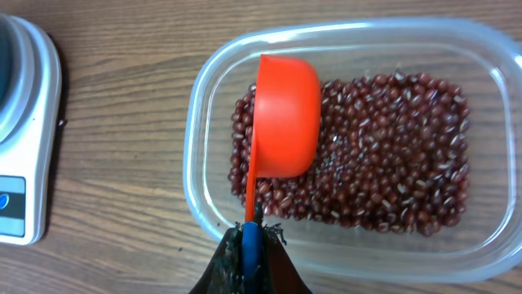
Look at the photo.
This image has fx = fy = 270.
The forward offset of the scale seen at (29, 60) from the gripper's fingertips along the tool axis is 7in.
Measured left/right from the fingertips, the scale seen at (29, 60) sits 8in to the left.
